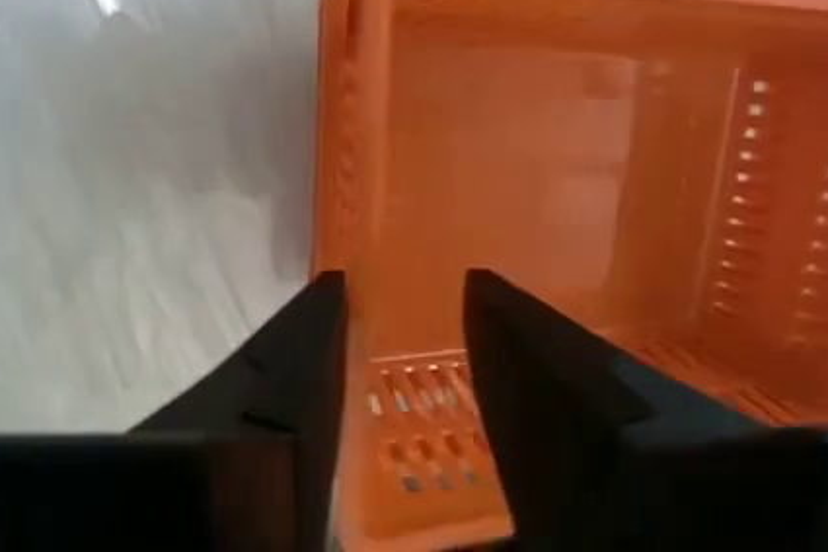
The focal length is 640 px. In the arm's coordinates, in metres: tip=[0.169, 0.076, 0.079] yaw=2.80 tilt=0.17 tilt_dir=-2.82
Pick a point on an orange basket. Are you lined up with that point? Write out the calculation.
Orange basket: at (628, 221)
Where the gripper would land: (353, 185)
Offset right in the image ≈ 0.088 m
Offset up in the image ≈ -0.012 m
Image right, in the arm's axes = (cos(yaw), sin(yaw)) = (cos(2.80), sin(2.80)) = (-0.942, 0.335)
Image up, in the arm's axes = (-sin(yaw), cos(yaw)) = (-0.335, -0.942)
Move = offset right × image right + offset up × image up = 0.088 × (-0.942, 0.335) + (-0.012) × (-0.335, -0.942) = (-0.079, 0.041) m
Goal = tip + move = (0.169, 0.076) + (-0.079, 0.041) = (0.090, 0.117) m
Distance to move = √((-0.079)² + 0.041²) = 0.089 m
Lined up (within 0.02 m)? 0.089 ≥ 0.02, so no
